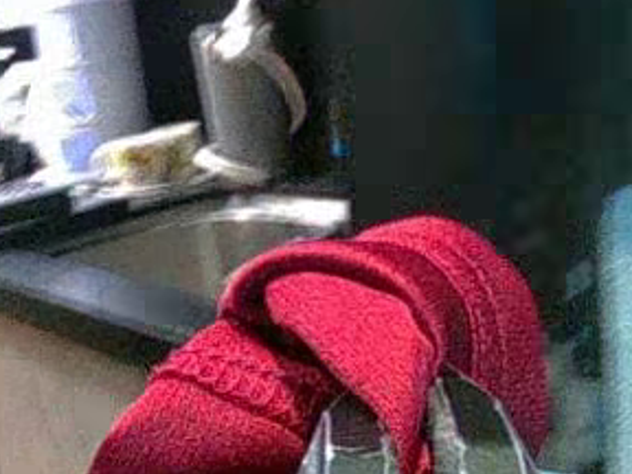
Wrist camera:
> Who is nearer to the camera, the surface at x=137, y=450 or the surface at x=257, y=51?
the surface at x=137, y=450
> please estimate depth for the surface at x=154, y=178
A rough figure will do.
roughly 132 centimeters
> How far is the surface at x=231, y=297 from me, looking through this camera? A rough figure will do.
roughly 12 centimeters
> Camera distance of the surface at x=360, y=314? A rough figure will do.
roughly 11 centimeters
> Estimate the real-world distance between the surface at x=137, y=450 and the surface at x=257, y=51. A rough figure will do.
roughly 89 centimeters
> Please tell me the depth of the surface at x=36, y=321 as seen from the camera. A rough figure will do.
roughly 96 centimeters
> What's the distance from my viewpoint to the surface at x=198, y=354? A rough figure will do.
roughly 12 centimeters
